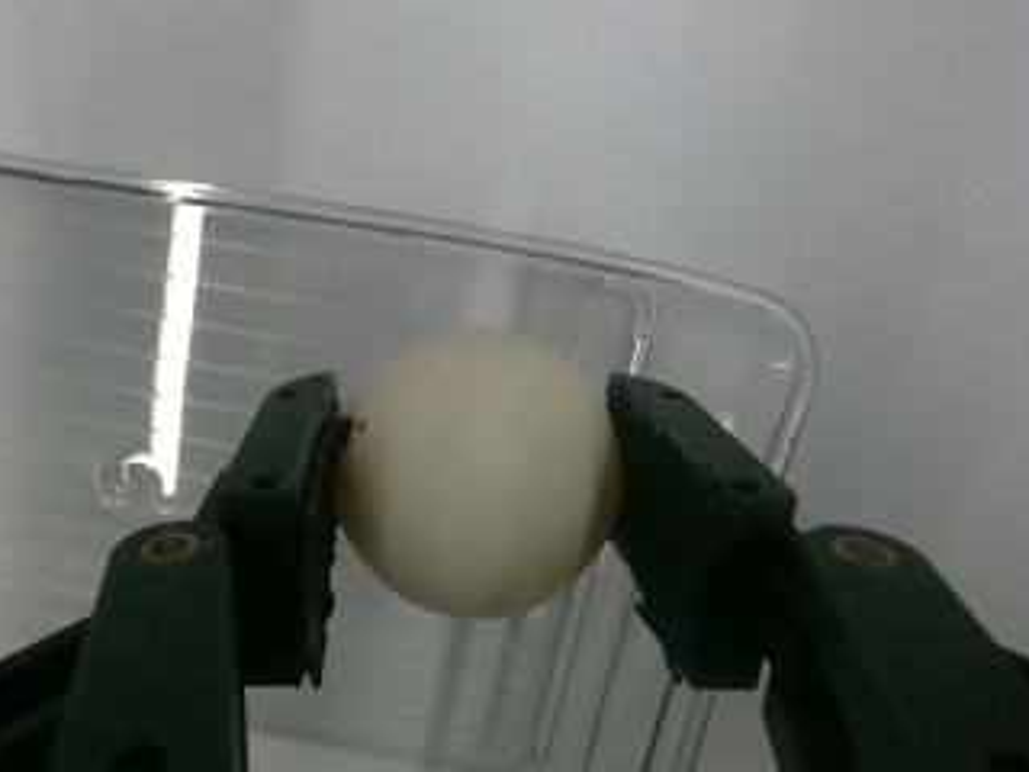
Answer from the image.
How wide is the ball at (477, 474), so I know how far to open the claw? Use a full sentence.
The ball at (477, 474) is approximately 0.034 m in width.
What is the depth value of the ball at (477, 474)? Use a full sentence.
From where the picture was taken, the ball at (477, 474) is about 0.075 m away.
